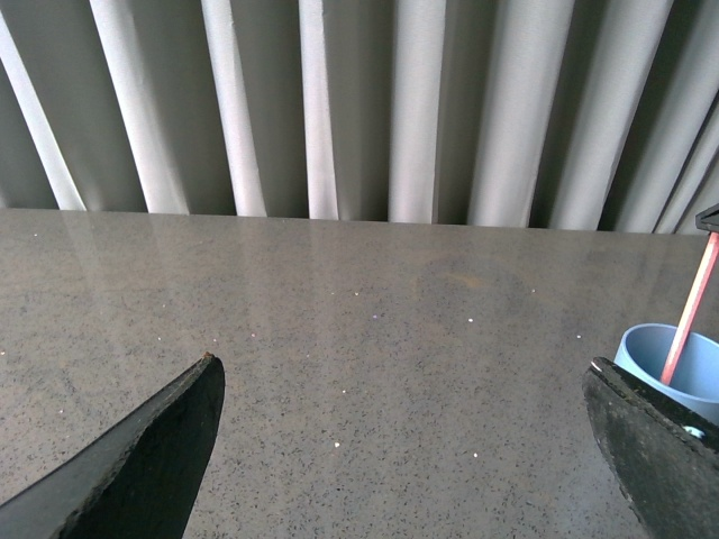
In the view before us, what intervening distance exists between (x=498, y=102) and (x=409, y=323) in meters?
0.343

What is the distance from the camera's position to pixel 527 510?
31.8cm

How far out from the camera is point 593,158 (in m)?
0.640

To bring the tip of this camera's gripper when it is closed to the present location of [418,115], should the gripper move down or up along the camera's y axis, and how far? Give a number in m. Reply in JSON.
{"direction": "up", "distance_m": 0.243}

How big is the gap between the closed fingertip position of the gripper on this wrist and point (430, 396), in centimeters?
32.6

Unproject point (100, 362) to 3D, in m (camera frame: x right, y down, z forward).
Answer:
(-0.259, 0.087, 0.445)

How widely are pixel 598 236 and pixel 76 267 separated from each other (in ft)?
2.524

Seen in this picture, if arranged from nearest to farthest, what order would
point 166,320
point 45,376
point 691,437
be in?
point 691,437 < point 45,376 < point 166,320

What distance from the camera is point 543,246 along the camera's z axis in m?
0.671

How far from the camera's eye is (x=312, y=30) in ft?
1.792

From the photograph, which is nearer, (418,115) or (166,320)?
(166,320)

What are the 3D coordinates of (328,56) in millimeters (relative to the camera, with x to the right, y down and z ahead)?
(-38, -275, 561)

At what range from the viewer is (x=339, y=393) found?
1.350 ft

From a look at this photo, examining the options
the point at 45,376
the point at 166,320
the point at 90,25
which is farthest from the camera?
the point at 90,25

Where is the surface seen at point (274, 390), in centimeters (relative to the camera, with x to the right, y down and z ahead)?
(-7.8, 10.6, 41.4)

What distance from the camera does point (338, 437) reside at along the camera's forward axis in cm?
37.0

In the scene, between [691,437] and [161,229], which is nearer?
[691,437]

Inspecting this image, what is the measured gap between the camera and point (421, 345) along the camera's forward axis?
47.2 cm

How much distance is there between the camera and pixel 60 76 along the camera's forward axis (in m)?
0.628

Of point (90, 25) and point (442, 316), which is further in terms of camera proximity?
point (90, 25)

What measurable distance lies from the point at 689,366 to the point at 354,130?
483mm

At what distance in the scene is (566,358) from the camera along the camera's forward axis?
1.494 feet

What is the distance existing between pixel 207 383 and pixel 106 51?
26.25 inches

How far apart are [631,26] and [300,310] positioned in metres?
0.525

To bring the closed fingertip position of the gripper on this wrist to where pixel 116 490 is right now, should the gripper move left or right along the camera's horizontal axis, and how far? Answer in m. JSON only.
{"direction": "left", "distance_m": 0.044}

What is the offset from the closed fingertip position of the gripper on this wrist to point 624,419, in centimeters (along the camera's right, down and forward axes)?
(4.2, 0.6, -1.6)

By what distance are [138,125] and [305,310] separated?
38.4 cm
